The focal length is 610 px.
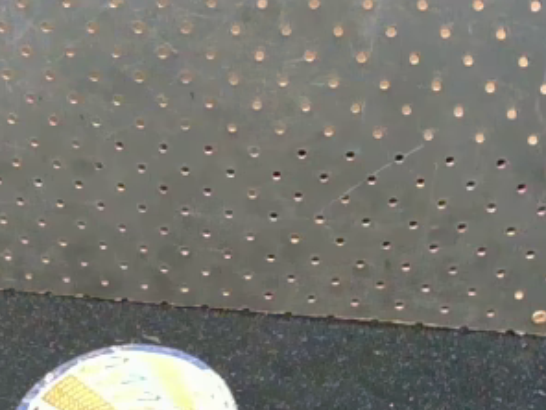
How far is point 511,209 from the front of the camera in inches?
13.72

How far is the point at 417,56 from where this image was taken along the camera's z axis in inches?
12.59

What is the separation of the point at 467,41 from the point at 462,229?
100 mm

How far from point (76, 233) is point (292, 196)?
0.134m

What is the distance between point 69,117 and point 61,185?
0.043 m

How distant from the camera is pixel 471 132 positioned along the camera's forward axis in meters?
0.333

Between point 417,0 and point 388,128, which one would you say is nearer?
point 417,0

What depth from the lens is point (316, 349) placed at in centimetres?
35.1

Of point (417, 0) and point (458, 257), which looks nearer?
point (417, 0)

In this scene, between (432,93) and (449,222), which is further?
(449,222)

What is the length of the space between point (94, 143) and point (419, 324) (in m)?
0.220

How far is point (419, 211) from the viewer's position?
1.149 feet

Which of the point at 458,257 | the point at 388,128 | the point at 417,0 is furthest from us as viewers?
the point at 458,257

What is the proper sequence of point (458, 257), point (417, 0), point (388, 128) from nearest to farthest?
point (417, 0)
point (388, 128)
point (458, 257)

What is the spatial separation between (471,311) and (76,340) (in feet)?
0.761

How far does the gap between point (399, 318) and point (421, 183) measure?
8.5 cm

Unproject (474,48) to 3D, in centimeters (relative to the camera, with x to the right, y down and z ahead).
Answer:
(9.5, -7.5, 31.8)

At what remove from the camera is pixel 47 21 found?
31.6cm

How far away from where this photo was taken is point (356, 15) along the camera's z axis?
313 mm

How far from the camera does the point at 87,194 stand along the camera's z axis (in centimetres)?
35.3

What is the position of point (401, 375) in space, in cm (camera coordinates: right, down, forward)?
(6.8, 9.3, 33.8)

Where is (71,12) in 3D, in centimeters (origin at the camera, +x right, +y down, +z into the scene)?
(-10.7, -10.3, 31.4)

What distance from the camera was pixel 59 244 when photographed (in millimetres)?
366
